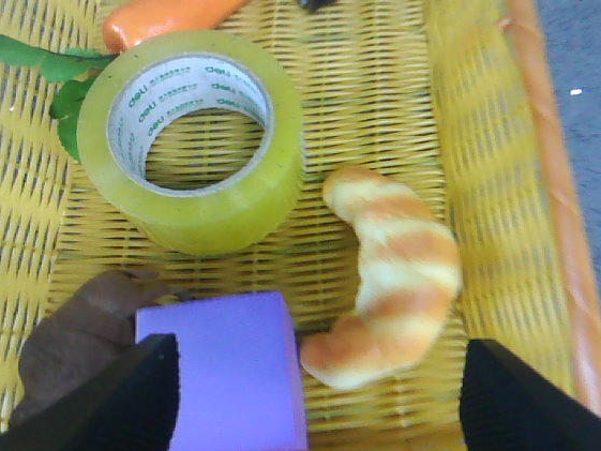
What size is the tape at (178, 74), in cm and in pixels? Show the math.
Real span ≈ 11.8 cm
Edge pixels: (189, 31), (189, 253)
Span in pixels = 253 − 31 = 222 px
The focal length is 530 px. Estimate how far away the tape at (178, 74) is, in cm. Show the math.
Depth = focal length × real span ÷ span in pixels = 530 × 11.8 ÷ 222 = 28.2 cm
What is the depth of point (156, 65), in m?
0.275
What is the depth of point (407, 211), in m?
0.259
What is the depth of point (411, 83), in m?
0.325
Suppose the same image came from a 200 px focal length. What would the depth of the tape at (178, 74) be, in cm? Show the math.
Depth = focal length × real span ÷ span in pixels = 200 × 11.8 ÷ 222 = 10.6 cm
